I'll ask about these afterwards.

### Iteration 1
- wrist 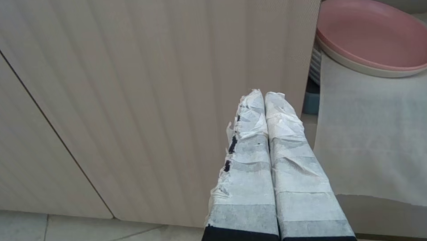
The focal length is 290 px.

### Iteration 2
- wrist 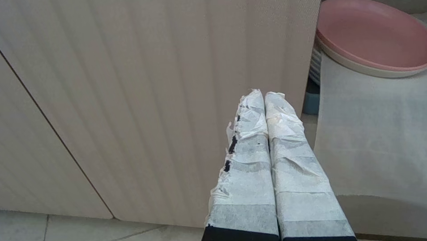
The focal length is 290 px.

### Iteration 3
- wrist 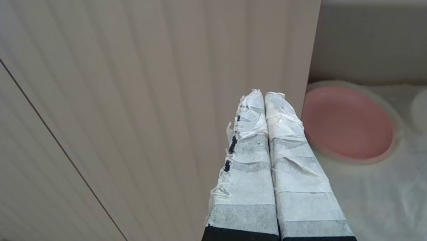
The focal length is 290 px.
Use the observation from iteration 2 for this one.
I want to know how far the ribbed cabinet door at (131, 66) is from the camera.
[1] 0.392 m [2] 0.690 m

[1] 0.392 m


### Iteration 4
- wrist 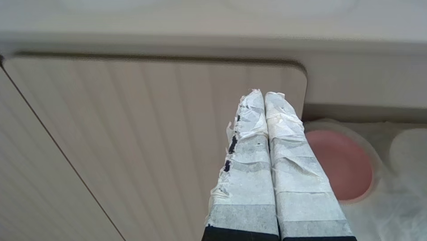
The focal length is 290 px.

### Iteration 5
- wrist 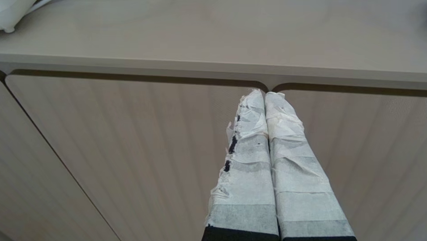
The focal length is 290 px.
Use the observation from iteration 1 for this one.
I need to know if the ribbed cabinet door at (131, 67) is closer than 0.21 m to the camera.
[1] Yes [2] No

[2] No


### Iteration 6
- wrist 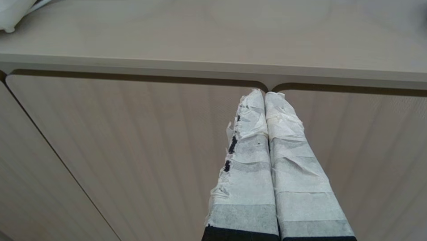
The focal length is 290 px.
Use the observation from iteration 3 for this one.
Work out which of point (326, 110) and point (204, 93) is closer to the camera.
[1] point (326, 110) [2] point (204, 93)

[2] point (204, 93)

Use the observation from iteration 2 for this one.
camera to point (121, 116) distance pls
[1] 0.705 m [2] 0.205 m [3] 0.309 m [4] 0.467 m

[4] 0.467 m

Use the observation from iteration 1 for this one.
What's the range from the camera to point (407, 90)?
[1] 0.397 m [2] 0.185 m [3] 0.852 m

[1] 0.397 m

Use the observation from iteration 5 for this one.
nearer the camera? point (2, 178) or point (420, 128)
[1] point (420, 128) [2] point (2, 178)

[1] point (420, 128)

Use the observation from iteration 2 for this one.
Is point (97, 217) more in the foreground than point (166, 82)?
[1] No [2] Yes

[1] No

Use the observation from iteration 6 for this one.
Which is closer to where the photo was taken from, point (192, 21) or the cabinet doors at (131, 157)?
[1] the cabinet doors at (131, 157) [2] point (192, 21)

[2] point (192, 21)

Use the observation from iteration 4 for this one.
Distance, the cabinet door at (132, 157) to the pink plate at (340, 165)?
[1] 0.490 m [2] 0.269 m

[1] 0.490 m

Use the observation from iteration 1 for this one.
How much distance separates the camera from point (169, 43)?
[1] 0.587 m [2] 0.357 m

[2] 0.357 m

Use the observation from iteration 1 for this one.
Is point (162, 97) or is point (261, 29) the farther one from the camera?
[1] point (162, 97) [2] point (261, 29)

[1] point (162, 97)

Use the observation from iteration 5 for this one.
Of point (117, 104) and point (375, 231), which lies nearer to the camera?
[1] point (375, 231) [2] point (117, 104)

[2] point (117, 104)

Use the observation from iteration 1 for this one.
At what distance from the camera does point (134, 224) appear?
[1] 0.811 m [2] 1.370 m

[1] 0.811 m

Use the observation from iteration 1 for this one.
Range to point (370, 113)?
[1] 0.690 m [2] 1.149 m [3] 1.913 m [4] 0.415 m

[4] 0.415 m

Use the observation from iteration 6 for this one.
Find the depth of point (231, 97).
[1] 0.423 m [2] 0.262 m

[1] 0.423 m

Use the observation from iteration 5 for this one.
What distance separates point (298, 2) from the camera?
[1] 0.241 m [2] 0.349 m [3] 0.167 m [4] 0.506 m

[4] 0.506 m

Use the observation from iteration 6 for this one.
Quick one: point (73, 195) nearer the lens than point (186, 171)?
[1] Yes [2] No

[2] No

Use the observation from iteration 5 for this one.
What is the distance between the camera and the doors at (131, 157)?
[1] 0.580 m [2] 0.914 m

[1] 0.580 m

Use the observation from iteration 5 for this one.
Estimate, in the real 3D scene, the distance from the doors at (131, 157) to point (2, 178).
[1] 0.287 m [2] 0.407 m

[2] 0.407 m

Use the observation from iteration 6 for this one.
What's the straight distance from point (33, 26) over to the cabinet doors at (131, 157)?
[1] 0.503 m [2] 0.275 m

[2] 0.275 m

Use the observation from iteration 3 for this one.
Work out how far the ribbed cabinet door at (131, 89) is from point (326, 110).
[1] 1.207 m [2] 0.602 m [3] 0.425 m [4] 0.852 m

[3] 0.425 m

